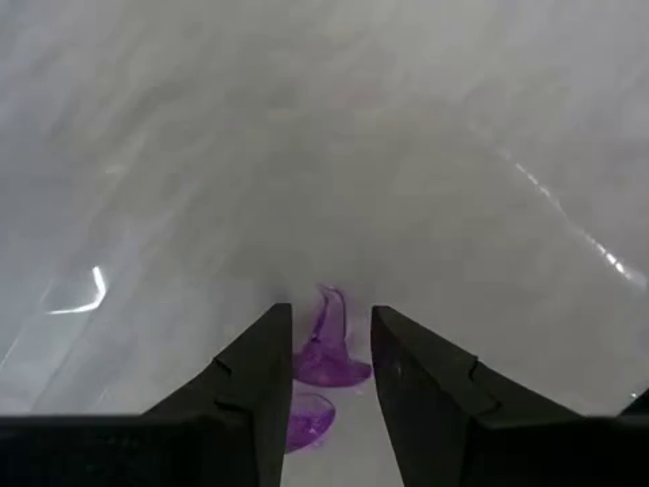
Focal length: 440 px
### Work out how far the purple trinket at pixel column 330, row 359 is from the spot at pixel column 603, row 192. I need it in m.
Approximately 0.084 metres

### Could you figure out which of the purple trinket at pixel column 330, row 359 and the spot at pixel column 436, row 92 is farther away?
The purple trinket at pixel column 330, row 359

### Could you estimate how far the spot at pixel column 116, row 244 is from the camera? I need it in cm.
Approximately 9.4 centimetres

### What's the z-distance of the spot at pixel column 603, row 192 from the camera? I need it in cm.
Approximately 12.0 centimetres

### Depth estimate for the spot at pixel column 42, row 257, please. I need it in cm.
Approximately 9.1 centimetres

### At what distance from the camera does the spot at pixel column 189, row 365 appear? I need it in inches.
Approximately 4.4 inches

